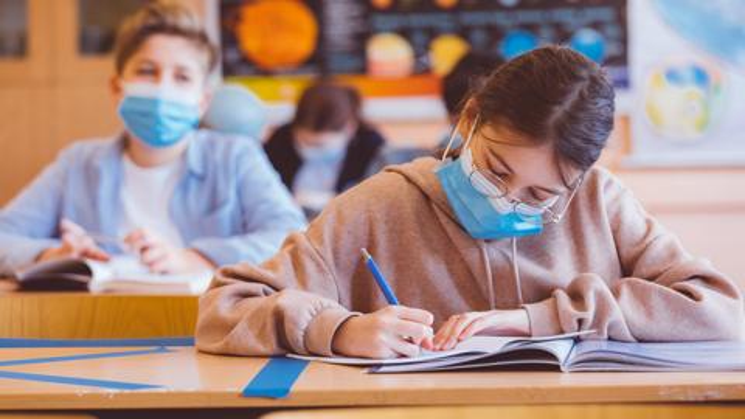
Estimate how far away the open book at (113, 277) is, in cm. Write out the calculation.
Opposite edges: (15, 273), (211, 276)
Actual span ≈ 25.4 cm
Apparent span = √((211 - 15)² + (276 - 273)²) = 196 px
Focal length ≈ 1740 px
Depth = focal length · actual span / apparent span = 1740 · 25.4 / 196 = 225.5 cm
